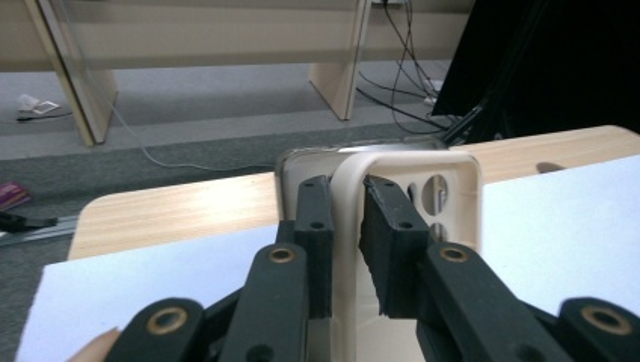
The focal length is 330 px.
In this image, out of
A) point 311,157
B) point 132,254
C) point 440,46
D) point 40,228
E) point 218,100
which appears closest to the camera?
point 311,157

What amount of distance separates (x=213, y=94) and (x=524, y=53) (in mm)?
1545

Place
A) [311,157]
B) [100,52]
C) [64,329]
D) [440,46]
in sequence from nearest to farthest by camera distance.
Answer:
[311,157] < [64,329] < [100,52] < [440,46]

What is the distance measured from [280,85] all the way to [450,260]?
2136mm

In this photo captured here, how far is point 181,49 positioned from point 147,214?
1234 millimetres

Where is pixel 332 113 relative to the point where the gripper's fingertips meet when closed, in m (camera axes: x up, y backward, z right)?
(0.388, -1.730, 0.067)

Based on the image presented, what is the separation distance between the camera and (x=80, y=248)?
273 millimetres

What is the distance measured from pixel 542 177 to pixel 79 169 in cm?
151.6

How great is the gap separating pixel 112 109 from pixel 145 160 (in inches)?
19.03

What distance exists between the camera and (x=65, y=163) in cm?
130.6

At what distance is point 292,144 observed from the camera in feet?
5.16

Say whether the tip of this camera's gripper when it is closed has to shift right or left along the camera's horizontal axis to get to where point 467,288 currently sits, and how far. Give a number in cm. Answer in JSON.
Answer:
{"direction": "right", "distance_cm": 1.7}

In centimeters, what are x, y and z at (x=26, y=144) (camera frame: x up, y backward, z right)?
(15.9, -137.3, -123.7)

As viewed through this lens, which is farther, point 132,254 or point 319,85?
point 319,85

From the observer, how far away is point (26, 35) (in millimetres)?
1118

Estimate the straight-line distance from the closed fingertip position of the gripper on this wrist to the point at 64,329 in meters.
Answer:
0.21

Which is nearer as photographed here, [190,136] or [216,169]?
[216,169]

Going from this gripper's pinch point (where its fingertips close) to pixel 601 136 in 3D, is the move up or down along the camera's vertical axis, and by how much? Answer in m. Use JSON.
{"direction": "up", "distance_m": 0.081}

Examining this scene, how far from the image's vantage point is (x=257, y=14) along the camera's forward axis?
1330mm

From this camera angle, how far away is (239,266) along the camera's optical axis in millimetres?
248

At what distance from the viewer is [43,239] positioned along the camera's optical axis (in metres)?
1.02

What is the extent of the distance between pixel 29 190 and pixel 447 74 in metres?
1.70

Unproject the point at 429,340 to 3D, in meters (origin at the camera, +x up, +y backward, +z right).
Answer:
(-0.034, -0.069, 0.023)

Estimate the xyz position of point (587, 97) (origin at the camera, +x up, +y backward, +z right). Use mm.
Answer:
(278, -1069, 885)

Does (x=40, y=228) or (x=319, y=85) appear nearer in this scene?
(x=40, y=228)

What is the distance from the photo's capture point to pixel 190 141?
1515mm

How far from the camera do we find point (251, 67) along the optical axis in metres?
2.26
